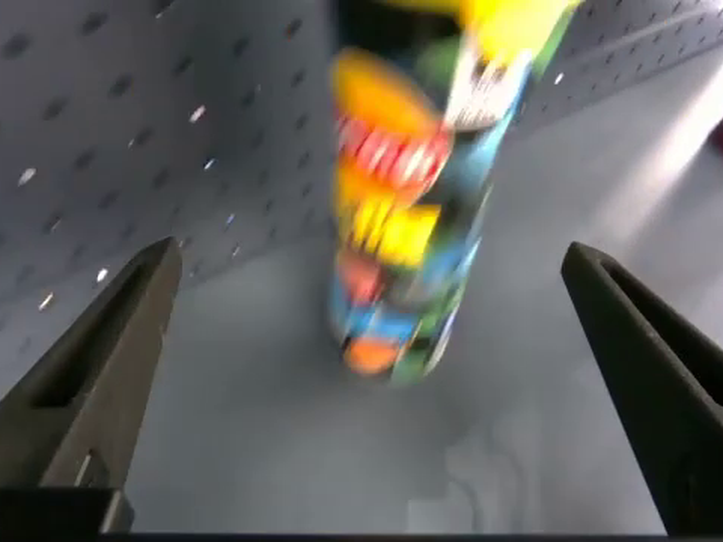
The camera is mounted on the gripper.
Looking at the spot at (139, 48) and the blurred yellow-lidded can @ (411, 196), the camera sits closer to the blurred yellow-lidded can @ (411, 196).
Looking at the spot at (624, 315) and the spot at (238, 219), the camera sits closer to the spot at (624, 315).
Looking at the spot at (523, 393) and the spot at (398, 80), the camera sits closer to the spot at (398, 80).
